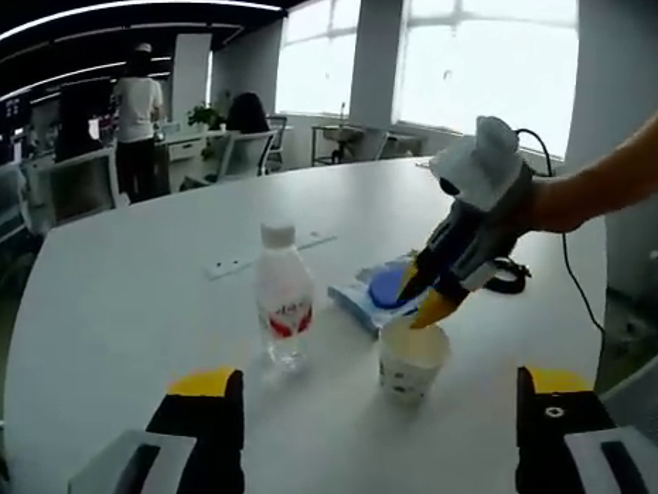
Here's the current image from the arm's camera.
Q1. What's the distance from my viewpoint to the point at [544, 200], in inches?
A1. 8.5

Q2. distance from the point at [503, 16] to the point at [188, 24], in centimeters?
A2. 496.5

